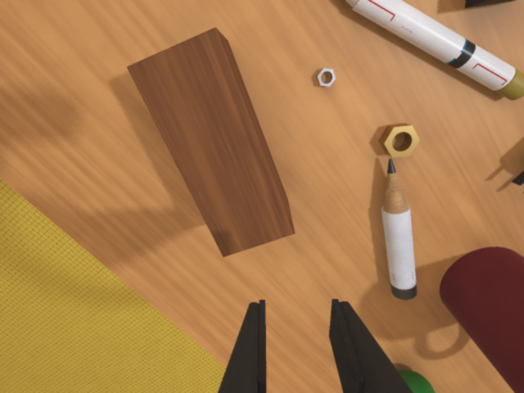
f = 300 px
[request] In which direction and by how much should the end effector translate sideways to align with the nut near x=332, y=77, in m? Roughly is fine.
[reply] right 0.03 m
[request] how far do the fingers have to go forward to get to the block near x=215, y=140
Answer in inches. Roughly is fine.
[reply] 3 in
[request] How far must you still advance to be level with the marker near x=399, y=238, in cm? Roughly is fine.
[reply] 10 cm
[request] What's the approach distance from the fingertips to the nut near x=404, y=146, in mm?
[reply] 114 mm
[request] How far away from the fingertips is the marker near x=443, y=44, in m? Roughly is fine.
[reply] 0.16 m
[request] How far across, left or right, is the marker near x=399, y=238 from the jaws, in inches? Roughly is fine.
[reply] right 3 in
